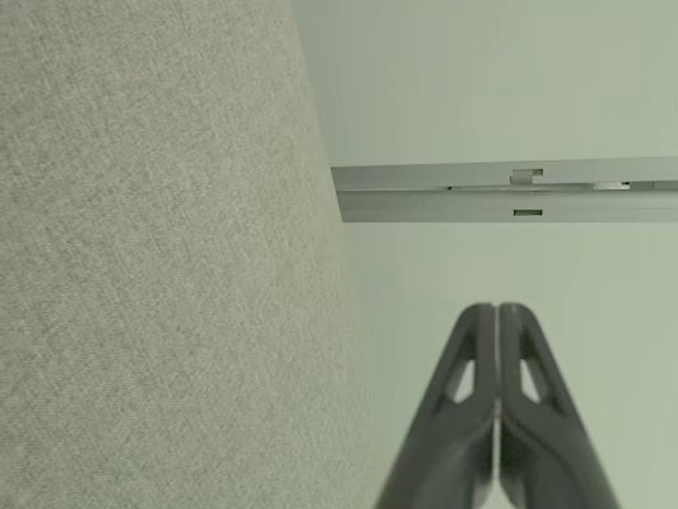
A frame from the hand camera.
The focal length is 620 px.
1. Can you tell how far point 39,326 is from the camera (millimeters)? A rough figure will do. Return JSON.
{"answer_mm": 192}
2. How much is the distance from point 666,134 to point 595,275 (millimeters)? A rough figure will do. Return JSON.
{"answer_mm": 195}
3. what is the distance from camera to point 650,161 minus the distance to point 128,87
Report lengths in millimeters. A rough figure will do. Return JSON.
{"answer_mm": 409}
4. Camera-to-point 270,67 range (millimeters)? A rough figure will do. Return JSON.
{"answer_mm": 333}
5. Between point 611,42 and point 595,275, what's closest to the camera? Return JSON.
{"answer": "point 611,42"}
6. What's the z-distance of point 666,134 from the camera (millimeters)? A rough figure will do. Return JSON.
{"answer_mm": 619}
7. Length of the straight line joining point 611,42 and point 128,87 (millimeters)? A rough figure will do. Return JSON.
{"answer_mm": 524}
